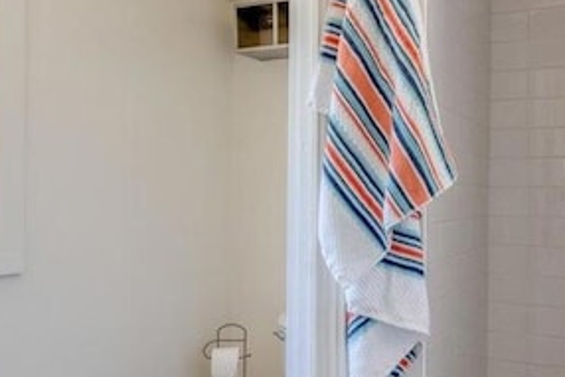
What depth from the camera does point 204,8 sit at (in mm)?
2609

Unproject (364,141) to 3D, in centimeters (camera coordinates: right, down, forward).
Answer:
(15, -8, 96)

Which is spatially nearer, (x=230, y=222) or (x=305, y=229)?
(x=305, y=229)

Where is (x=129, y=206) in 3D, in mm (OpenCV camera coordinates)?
(-575, 76, 2323)

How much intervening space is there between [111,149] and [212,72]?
0.64m

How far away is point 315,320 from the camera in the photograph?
1062mm

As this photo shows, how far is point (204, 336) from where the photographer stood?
2.60 meters

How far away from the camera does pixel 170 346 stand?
2.45m

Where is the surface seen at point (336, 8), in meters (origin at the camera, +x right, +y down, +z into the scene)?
(0.11, -0.33, 1.02)

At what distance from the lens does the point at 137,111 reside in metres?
2.35

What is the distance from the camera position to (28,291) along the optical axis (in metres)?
1.98

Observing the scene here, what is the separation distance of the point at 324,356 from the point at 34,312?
129cm

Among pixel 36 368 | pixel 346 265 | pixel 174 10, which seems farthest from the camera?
pixel 174 10

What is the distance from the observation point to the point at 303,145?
109 cm

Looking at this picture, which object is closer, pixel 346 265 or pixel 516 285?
pixel 346 265

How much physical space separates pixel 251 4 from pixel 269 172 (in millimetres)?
746

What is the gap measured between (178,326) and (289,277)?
1.50 metres

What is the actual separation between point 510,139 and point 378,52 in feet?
4.95

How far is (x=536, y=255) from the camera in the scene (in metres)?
2.17

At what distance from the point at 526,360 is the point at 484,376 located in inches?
7.5

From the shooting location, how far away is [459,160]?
185cm

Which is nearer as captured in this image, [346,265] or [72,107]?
[346,265]

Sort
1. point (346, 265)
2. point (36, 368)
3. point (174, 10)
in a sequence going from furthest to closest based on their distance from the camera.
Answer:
1. point (174, 10)
2. point (36, 368)
3. point (346, 265)
